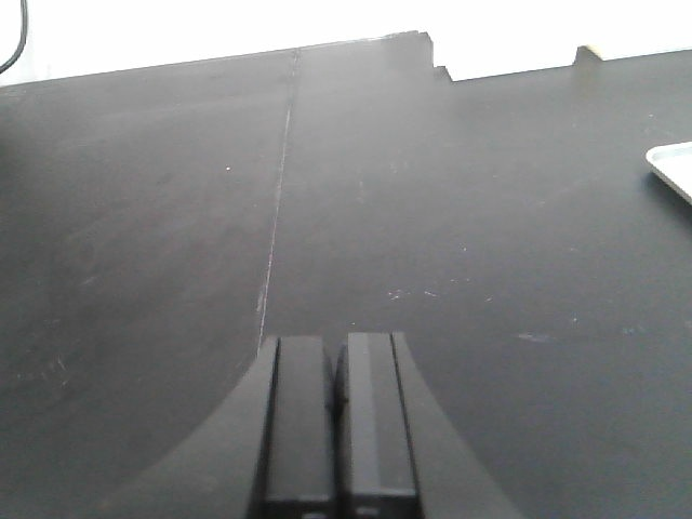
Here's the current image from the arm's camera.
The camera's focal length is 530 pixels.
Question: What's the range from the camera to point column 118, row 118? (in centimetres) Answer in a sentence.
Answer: The z-distance from the camera to point column 118, row 118 is 62.8 centimetres.

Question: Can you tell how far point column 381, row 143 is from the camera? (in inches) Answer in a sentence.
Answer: The distance between the lens and point column 381, row 143 is 19.3 inches.

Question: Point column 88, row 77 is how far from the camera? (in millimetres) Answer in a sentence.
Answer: The camera is separated from point column 88, row 77 by 771 millimetres.

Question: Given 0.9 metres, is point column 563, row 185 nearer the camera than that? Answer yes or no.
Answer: yes

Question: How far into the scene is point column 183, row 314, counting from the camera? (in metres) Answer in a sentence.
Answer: Looking through the camera, point column 183, row 314 is about 0.340 metres away.

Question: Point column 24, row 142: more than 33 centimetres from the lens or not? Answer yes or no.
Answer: yes

